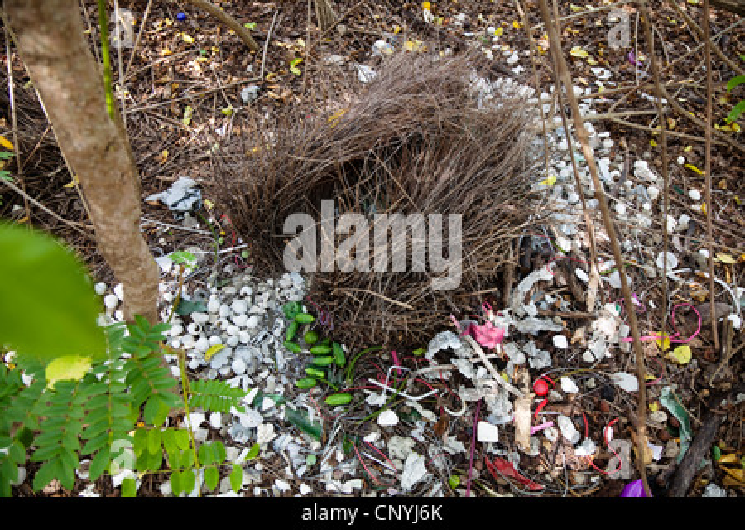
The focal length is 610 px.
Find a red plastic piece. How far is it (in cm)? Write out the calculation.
Pixel: (510, 474)
Edge pixels: (484, 459), (542, 489)
Size in pixels = √((542 − 484)² + (489 − 459)²) = 65 px
Actual size ≈ 10.9 cm
Depth = focal length × actual size / size in pixels = 610 × 10.9 / 65 = 102.3 cm
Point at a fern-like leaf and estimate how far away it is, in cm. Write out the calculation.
Pixel: (106, 414)
Edge pixels: (95, 479), (113, 361)
Size in pixels = √((113 − 95)² + (479 − 361)²) = 119 px
Actual size ≈ 14.0 cm
Depth = focal length × actual size / size in pixels = 610 × 14.0 / 119 = 71.8 cm
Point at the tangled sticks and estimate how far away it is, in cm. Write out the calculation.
Pixel: (391, 191)
Edge pixels: (252, 254), (533, 138)
Size in pixels = √((533 − 252)² + (254 − 138)²) = 304 px
Actual size ≈ 56.9 cm
Depth = focal length × actual size / size in pixels = 610 × 56.9 / 304 = 114.2 cm
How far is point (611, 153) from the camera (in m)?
1.395
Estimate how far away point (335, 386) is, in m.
1.061
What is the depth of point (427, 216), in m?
1.104
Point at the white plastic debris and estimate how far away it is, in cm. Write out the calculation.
Pixel: (179, 196)
Edge pixels: (148, 201), (201, 191)
Size in pixels = √((201 − 148)² + (201 − 191)²) = 54 px
Actual size ≈ 11.0 cm
Depth = focal length × actual size / size in pixels = 610 × 11.0 / 54 = 124.3 cm
